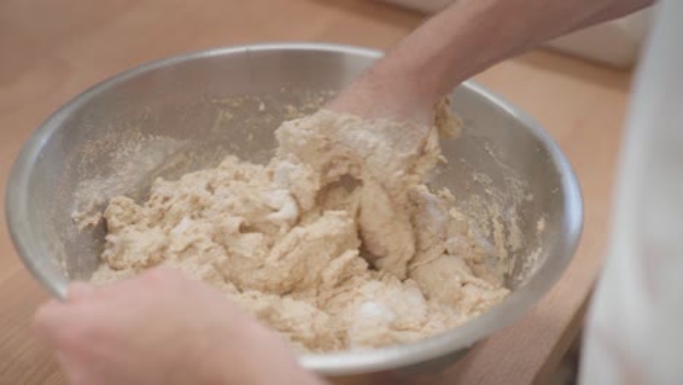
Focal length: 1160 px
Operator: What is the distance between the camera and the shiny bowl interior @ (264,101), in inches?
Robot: 32.9
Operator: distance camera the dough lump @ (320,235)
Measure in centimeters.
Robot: 74.1
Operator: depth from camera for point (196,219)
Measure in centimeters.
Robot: 76.6
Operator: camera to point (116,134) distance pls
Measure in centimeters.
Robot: 79.1
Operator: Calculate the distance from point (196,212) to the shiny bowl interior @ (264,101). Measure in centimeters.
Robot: 10.9
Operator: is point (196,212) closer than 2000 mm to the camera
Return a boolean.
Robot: True
